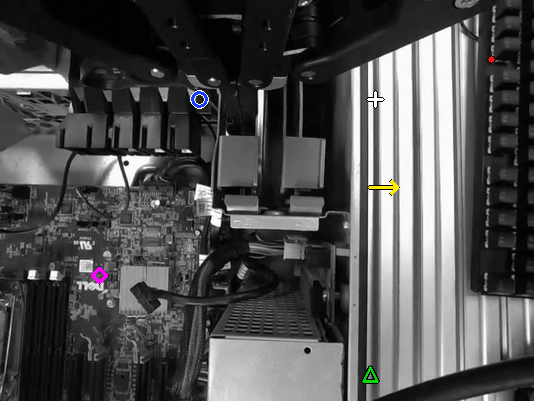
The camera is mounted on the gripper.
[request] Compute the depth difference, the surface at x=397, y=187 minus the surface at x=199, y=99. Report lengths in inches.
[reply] by 3.5 inches
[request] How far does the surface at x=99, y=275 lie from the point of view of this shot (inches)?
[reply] About 12.0 inches from the camera.
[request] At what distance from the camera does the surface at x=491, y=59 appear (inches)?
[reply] That's 12.0 inches.
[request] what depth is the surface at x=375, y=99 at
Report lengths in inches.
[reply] Roughly 13.0 inches.
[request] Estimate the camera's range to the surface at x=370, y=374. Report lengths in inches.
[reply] Around 12.2 inches.
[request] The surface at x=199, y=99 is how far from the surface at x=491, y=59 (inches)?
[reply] Roughly 10.9 inches.
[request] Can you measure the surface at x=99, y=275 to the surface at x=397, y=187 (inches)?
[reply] ~11.7 inches
